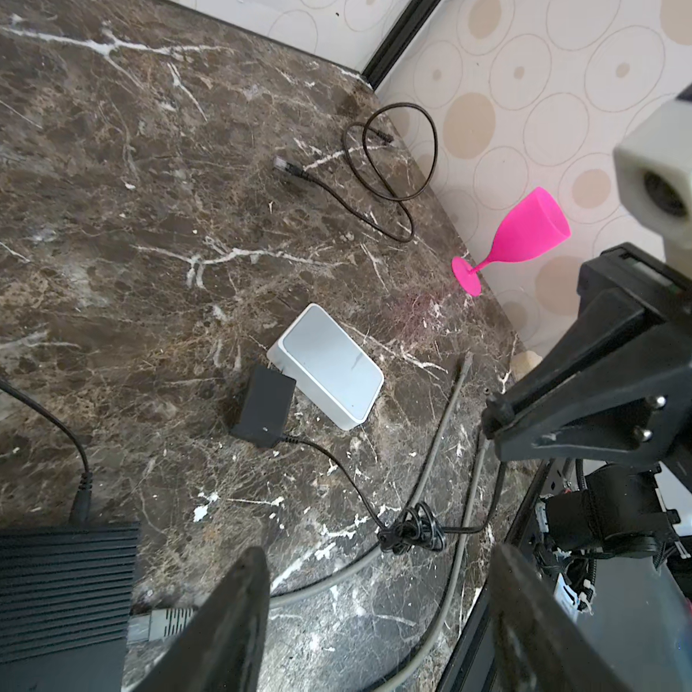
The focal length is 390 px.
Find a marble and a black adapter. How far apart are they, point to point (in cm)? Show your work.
Marble: pixel (67, 212), depth ≈ 28.1 cm
Black adapter: pixel (266, 407), depth ≈ 29.7 cm
Difference across the image ≈ 19.4 cm
Depth difference = 29.7 - 28.1 = 1.6 cm
Total distance = √(difference across the image² + depth difference²) = √(19.4² + 1.6²) = 19.5 cm
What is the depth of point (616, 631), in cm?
51.8
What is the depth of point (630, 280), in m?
0.175
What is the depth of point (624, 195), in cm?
13.6
